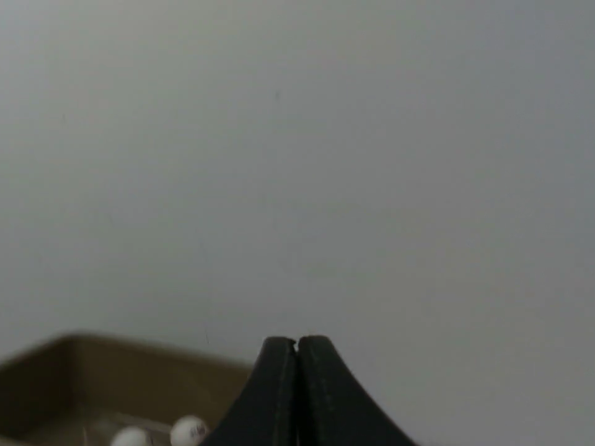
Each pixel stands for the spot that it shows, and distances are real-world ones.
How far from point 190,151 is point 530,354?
16.50 inches

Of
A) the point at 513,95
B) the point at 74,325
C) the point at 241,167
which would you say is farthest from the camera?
the point at 74,325

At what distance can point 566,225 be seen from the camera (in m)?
0.544

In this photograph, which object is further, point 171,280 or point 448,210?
point 171,280

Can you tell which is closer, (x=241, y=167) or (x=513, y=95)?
(x=513, y=95)

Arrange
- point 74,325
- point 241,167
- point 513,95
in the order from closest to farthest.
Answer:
point 513,95 < point 241,167 < point 74,325

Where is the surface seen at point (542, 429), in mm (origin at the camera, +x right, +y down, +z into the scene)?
(255, 216, 595)

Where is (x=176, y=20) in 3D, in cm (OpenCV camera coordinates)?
(-12.9, -21.7, 60.2)

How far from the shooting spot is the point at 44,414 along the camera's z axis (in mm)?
610

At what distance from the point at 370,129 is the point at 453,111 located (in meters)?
0.081

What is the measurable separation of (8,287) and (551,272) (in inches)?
25.94

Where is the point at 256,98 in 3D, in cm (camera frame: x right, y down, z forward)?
(-4.3, -13.2, 59.6)

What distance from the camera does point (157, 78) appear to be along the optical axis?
0.621 meters

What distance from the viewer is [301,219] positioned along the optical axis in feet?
2.013

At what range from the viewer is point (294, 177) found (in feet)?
1.983

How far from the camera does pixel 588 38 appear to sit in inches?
19.85

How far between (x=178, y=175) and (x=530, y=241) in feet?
1.244

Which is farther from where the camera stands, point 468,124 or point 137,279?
point 137,279

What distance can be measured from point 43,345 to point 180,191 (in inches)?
9.05

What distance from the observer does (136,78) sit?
62.8 cm

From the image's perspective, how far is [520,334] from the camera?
1.900ft

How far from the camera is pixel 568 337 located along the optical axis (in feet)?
1.862

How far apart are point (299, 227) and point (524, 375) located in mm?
280
